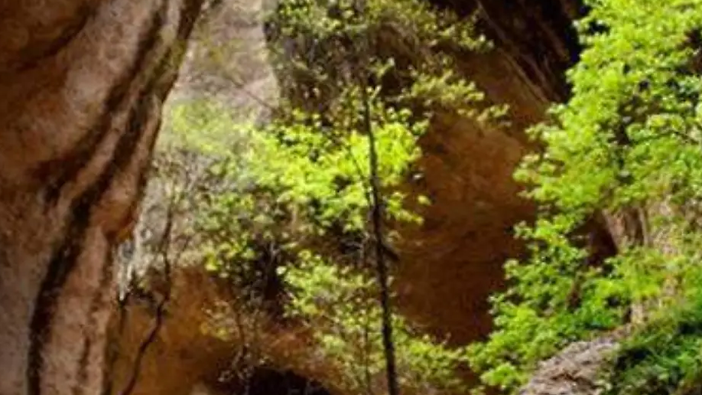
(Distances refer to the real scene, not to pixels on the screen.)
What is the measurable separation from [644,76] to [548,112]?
1.77 meters

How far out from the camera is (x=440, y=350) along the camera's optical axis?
15.4 m

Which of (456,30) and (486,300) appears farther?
(486,300)

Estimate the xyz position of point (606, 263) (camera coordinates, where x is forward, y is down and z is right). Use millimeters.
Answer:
(10900, 760, 2916)

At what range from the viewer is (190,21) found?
11424 mm

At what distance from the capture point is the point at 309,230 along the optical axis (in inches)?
708

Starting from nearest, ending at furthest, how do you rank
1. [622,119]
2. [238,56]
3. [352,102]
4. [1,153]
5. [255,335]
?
[1,153]
[622,119]
[352,102]
[255,335]
[238,56]

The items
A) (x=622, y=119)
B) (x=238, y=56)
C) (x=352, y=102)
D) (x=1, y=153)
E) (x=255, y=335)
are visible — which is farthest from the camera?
(x=238, y=56)

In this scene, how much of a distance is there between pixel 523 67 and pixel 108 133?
888cm

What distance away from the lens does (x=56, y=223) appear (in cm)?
966

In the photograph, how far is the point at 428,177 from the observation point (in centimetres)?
1946

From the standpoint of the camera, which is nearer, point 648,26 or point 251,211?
point 648,26

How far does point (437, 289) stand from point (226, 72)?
6.66 meters

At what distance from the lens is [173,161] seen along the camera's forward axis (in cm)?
1821

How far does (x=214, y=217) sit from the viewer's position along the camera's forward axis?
18.3 metres

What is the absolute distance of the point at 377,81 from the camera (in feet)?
57.1

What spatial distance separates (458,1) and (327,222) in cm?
448

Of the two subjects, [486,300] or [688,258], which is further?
[486,300]

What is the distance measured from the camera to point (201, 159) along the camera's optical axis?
59.5 feet

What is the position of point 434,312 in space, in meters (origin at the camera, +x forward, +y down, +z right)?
(21.20, 2.57, 1.87)

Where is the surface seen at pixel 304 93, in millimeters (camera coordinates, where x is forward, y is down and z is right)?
(18077, -1915, -863)

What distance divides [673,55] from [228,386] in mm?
14076

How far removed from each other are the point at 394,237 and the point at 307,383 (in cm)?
382
